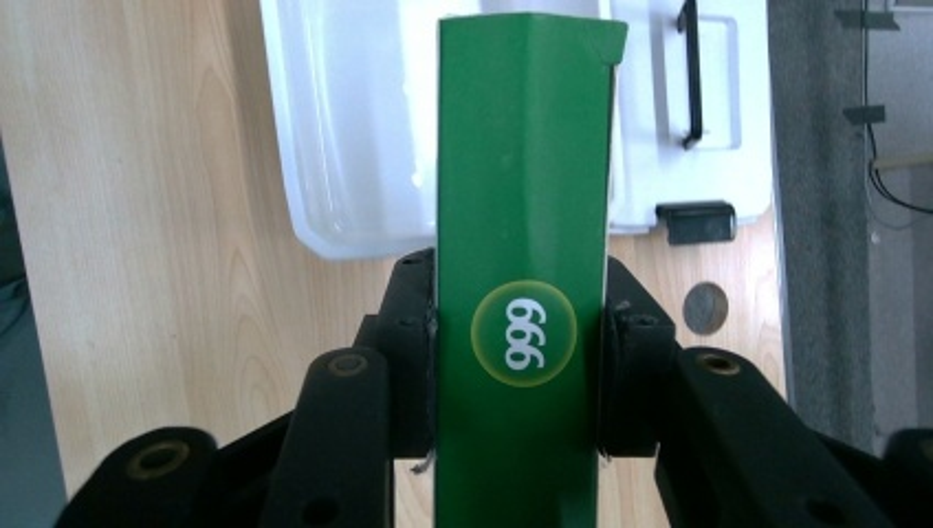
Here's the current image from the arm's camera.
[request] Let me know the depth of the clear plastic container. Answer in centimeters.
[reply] 34.8 centimeters
